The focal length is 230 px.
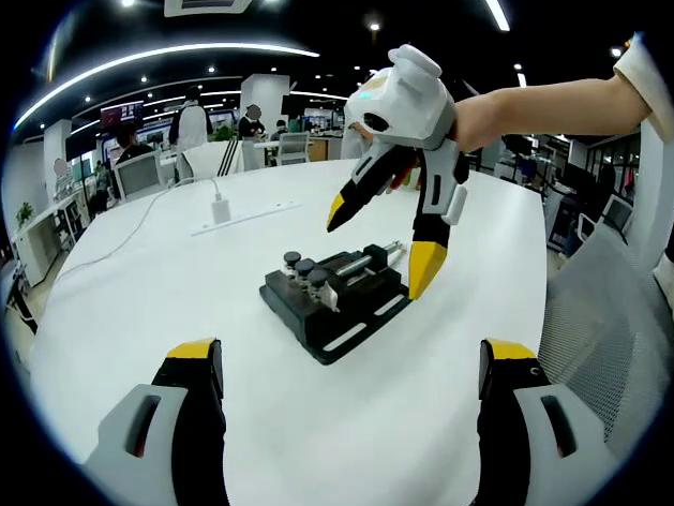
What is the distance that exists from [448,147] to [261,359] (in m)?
0.249

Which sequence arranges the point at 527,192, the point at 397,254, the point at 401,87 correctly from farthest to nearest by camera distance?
the point at 527,192, the point at 397,254, the point at 401,87

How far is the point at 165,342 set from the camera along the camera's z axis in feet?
0.608

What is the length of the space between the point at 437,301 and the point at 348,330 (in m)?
0.124

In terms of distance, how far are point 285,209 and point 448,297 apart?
413 millimetres

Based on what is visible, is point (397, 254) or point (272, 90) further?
point (272, 90)

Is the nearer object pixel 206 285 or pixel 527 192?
pixel 206 285

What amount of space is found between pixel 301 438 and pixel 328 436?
0.80 inches

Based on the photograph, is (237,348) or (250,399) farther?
(237,348)

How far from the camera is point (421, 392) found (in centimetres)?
16.1

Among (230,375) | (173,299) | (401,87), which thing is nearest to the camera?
(401,87)

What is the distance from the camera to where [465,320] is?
234 millimetres

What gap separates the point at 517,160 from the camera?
11.315 feet

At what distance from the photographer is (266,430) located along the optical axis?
0.130 m

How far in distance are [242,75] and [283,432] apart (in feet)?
21.238

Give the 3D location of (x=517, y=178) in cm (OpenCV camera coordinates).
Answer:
(400.1, -164.3, 368.0)

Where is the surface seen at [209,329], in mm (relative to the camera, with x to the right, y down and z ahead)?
(-142, 85, 214)

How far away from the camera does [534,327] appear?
0.674ft

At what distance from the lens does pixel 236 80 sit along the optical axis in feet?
13.710

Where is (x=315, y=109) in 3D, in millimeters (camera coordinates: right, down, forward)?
(-622, -3876, 5279)

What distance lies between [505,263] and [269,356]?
1.374 feet

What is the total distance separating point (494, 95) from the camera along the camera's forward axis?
0.444ft

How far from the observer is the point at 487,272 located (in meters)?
0.318
